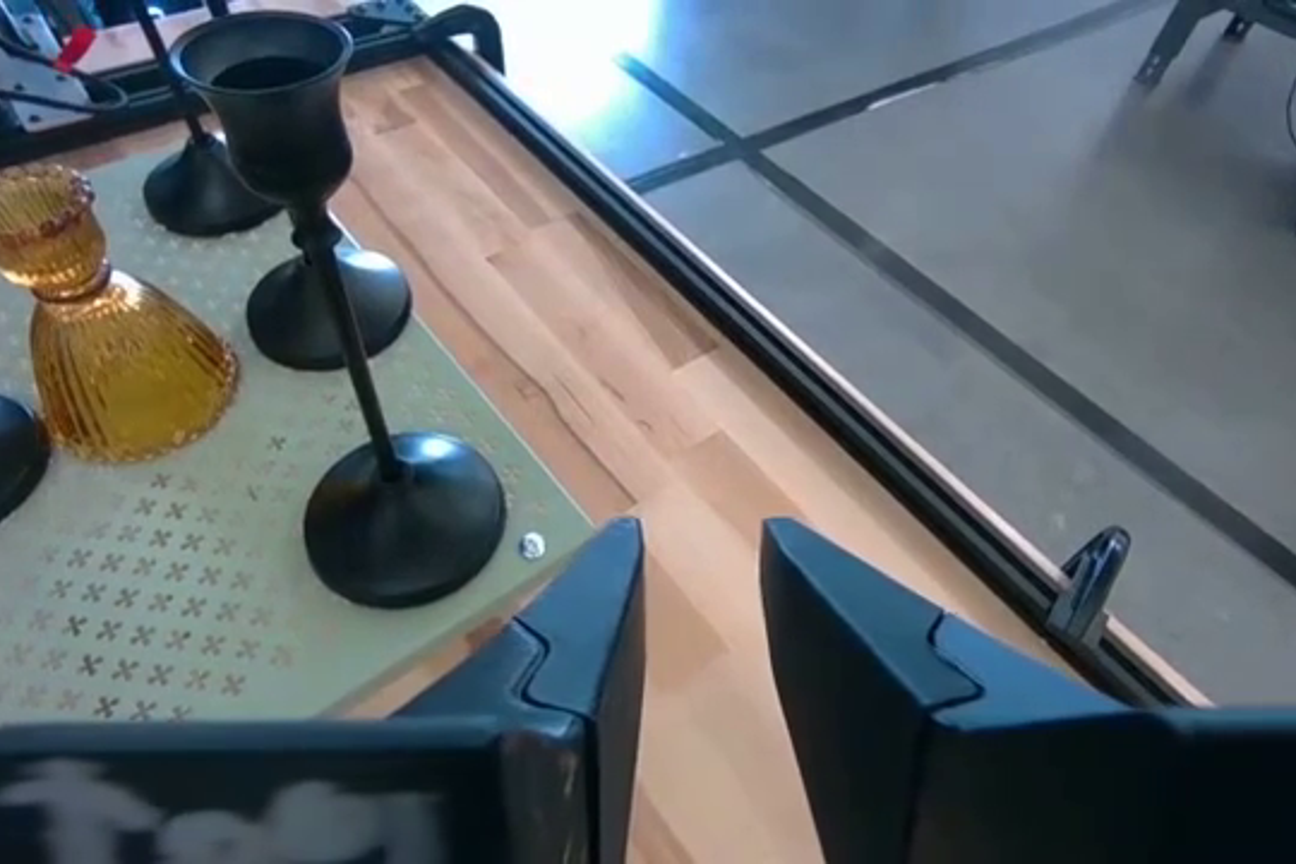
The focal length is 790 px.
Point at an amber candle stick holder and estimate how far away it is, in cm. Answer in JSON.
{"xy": [133, 363], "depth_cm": 27.6}
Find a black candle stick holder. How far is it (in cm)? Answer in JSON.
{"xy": [404, 507], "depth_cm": 25.3}
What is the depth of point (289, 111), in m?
0.14
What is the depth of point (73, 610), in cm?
25.0
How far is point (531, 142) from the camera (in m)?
0.65
